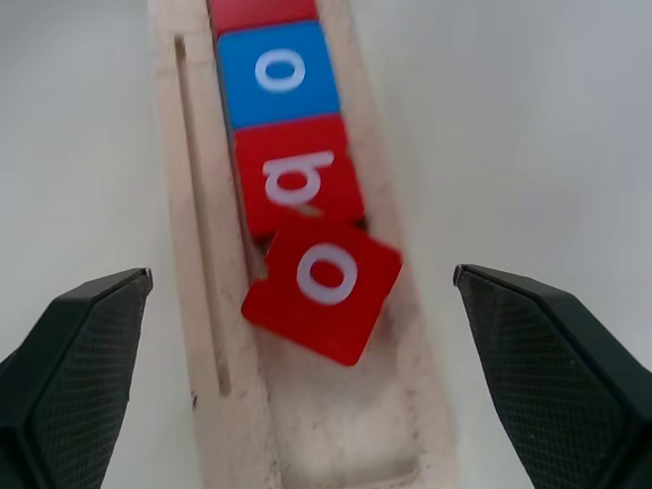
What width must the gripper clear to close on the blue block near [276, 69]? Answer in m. approx. 0.028 m
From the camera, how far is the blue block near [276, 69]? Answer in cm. approx. 11.7 cm
